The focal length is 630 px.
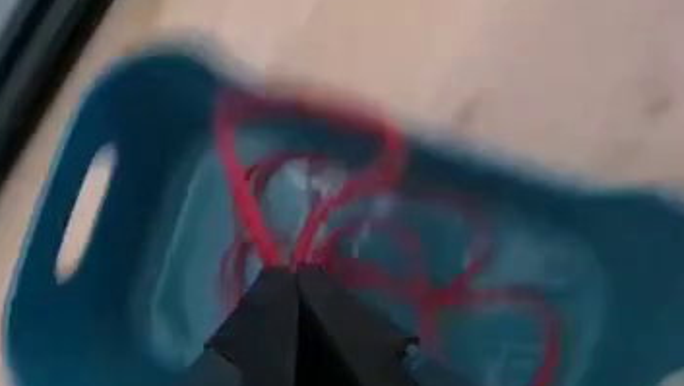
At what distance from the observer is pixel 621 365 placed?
0.173m

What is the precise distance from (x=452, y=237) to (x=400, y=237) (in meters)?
0.015

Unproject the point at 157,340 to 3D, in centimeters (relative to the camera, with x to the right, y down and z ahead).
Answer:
(-6.1, 4.9, 20.2)

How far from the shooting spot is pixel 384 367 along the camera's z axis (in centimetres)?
7.1

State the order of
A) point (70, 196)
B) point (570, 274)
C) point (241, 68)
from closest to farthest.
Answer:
point (70, 196) < point (570, 274) < point (241, 68)

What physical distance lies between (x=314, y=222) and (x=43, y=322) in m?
0.087

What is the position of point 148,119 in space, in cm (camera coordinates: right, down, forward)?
(-5.6, -2.1, 17.5)

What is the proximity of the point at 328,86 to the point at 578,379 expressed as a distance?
112mm

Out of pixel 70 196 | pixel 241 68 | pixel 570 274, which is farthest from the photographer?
pixel 241 68

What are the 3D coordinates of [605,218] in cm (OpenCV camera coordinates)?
(6.5, 0.6, 16.9)

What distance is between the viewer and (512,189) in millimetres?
181

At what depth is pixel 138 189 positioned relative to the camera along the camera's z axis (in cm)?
18.9

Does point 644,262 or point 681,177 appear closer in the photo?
point 644,262

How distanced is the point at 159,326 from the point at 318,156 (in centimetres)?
7.7

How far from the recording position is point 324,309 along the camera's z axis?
8.6cm

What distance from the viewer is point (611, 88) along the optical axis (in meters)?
0.197

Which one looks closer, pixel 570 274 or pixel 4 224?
pixel 570 274

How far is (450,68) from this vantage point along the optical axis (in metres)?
0.203

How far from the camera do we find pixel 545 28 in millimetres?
201

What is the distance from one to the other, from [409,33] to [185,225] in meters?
0.096

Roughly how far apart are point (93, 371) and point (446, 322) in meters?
0.105

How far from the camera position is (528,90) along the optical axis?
200mm

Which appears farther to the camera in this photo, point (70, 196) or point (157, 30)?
point (157, 30)
